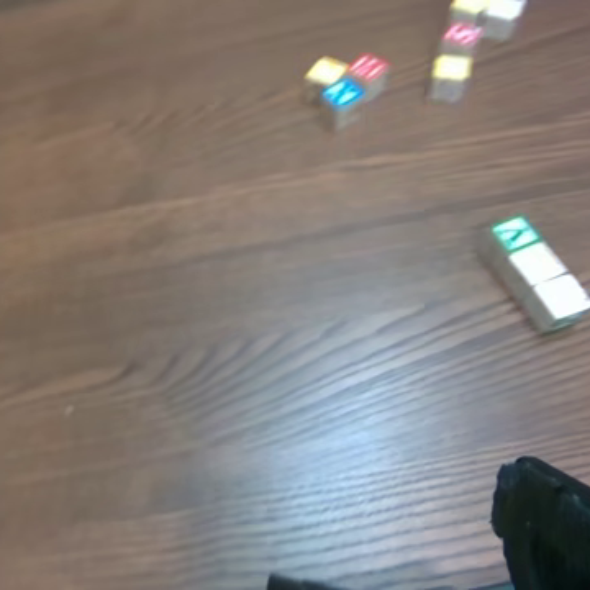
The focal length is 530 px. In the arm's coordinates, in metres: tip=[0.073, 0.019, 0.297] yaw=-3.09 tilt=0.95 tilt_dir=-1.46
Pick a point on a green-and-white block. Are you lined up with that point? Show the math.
Green-and-white block: at (548, 292)
Spot straight below the gripper: (251, 555)
Error right in the picture ≈ 0.230 m
Error up in the picture ≈ 0.178 m
Picture right, in the arm's axes = (cos(yaw), sin(yaw)) = (cos(-3.09), sin(-3.09)) = (-0.999, -0.052)
Picture up, in the arm's axes = (-sin(yaw), cos(yaw)) = (0.052, -0.999)
Move = error right * picture right + error up * picture up = 0.230 * (-0.999, -0.052) + 0.178 * (0.052, -0.999) = (-0.221, -0.190) m
New position = tip + move = (0.073, 0.019) + (-0.221, -0.190) = (-0.148, -0.171) m
Length of the move = sqrt((-0.221)^2 + (-0.190)^2) = 0.291 m
Lined up (within 0.02 m)? 0.291 >= 0.02, so no
